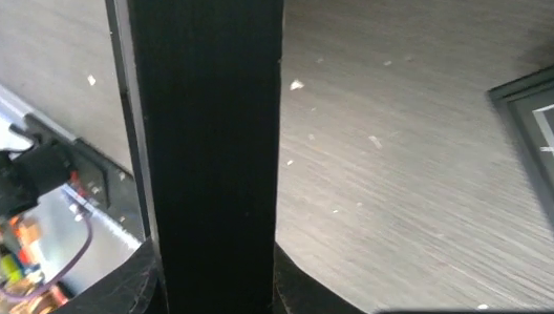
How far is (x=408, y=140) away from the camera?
27.9 centimetres

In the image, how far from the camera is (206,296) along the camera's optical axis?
94 millimetres

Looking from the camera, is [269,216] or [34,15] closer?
[269,216]

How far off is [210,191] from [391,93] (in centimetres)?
20.9

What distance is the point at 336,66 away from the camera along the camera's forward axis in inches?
11.32

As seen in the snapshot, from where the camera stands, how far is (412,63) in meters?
0.258

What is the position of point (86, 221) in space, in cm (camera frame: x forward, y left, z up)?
(67.8, 29.8, -10.0)

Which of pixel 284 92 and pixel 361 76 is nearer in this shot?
pixel 361 76

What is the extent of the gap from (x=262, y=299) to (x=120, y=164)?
475 millimetres

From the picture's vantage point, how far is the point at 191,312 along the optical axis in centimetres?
9.4

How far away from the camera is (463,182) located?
269mm

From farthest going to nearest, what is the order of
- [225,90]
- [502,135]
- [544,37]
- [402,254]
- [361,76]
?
1. [402,254]
2. [361,76]
3. [502,135]
4. [544,37]
5. [225,90]

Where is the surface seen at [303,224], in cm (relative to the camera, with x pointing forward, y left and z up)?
(36.9, -2.1, -5.5)

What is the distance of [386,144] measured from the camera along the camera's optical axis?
0.289 metres

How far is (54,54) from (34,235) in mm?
550

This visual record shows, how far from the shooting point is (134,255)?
4.40 inches

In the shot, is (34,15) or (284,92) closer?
(284,92)

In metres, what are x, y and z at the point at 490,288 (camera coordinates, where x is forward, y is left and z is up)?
(0.286, -0.128, -0.080)

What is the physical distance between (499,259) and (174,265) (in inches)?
9.48

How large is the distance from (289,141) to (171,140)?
0.264 meters

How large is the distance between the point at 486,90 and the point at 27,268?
1.125m

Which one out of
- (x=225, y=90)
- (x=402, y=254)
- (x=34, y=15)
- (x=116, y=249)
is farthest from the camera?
(x=116, y=249)

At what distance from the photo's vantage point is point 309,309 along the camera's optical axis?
81 mm
